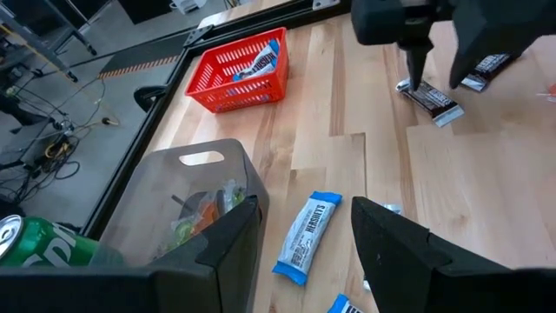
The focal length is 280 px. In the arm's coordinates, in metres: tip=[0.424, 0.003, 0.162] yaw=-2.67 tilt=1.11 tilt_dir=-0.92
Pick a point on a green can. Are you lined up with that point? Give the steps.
Green can: at (39, 243)
Where the gripper would land if it went straight down: (364, 311)
Gap right in the picture: about -0.271 m
Gap up in the picture: about 0.055 m
Picture right, in the arm's axes = (cos(yaw), sin(yaw)) = (cos(-2.67), sin(-2.67)) = (-0.891, -0.454)
Picture up, in the arm's axes = (-sin(yaw), cos(yaw)) = (0.454, -0.891)
Move = gap right * picture right + gap up * picture up = -0.271 * (-0.891, -0.454) + 0.055 * (0.454, -0.891) = (0.266, 0.074) m
Goal = tip + move = (0.424, 0.003) + (0.266, 0.074) = (0.690, 0.077) m
Length of the move = sqrt(0.266^2 + 0.074^2) = 0.276 m
Lined up (within 0.02 m)? 0.276 >= 0.02, so no
